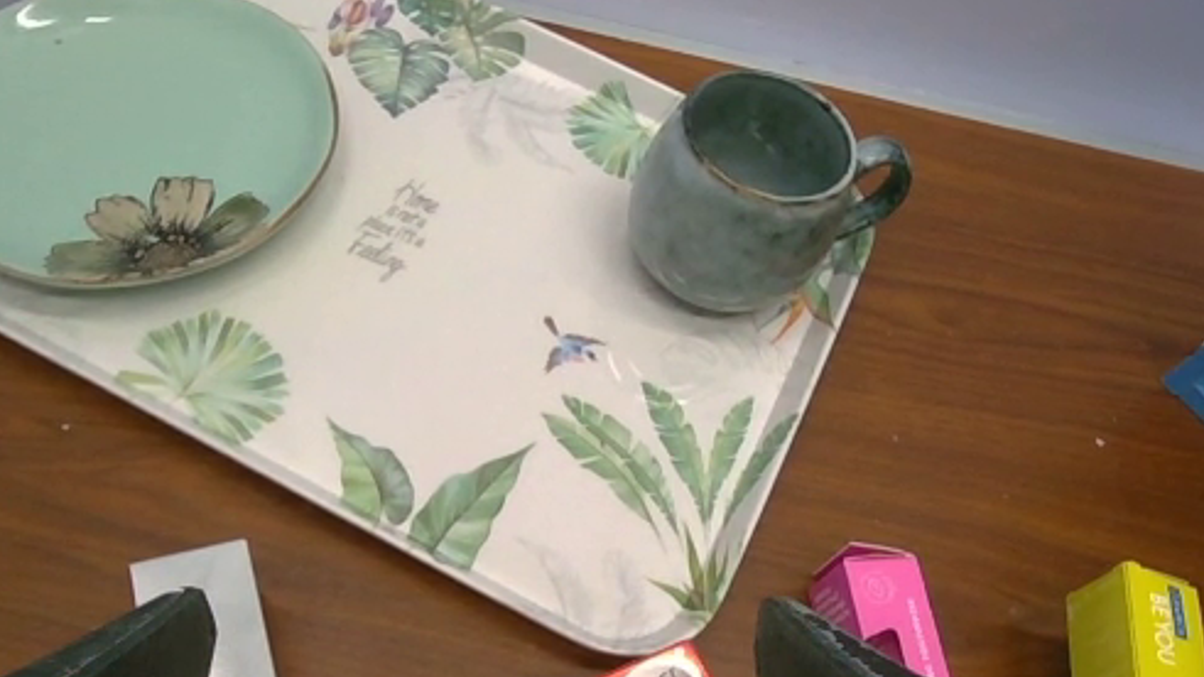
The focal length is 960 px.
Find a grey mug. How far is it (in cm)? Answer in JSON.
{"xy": [722, 209], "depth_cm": 40.0}
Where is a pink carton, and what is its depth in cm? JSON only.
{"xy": [869, 589], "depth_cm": 38.0}
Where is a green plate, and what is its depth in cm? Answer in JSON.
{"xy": [116, 133], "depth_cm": 45.9}
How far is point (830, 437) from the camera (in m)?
0.46
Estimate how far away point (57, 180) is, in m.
0.44
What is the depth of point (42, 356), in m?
0.41
